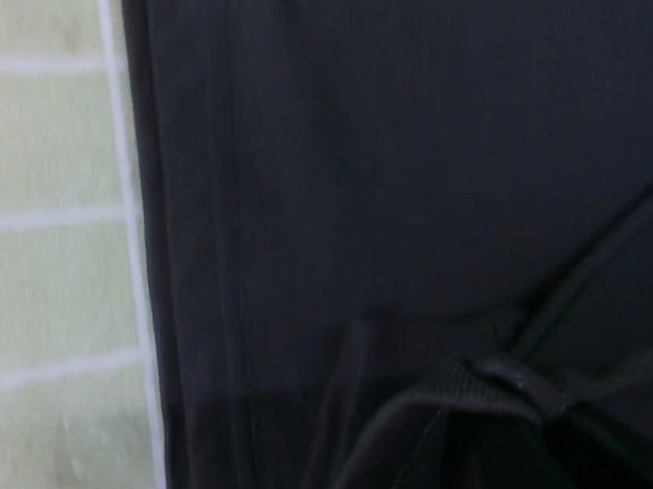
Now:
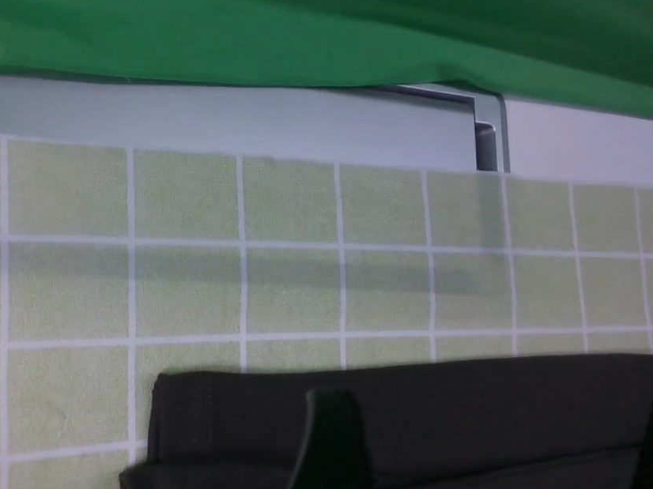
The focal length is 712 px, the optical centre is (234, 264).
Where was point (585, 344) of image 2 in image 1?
out of view
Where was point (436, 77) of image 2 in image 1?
out of view
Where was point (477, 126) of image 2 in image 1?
out of view
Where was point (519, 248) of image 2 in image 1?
out of view
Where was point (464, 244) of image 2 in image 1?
out of view
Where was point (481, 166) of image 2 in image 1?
out of view
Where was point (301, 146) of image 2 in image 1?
out of view
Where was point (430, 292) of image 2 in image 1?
out of view
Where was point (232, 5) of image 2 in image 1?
out of view
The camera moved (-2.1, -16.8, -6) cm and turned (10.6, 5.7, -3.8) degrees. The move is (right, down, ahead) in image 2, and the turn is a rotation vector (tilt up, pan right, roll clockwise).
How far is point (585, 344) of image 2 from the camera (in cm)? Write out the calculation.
Same point in image 1: out of view, so can't triangulate
Estimated depth ≈ 36.6 cm
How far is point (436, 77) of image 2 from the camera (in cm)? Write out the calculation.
Same point in image 1: out of view, so can't triangulate
Estimated depth ≈ 33.7 cm
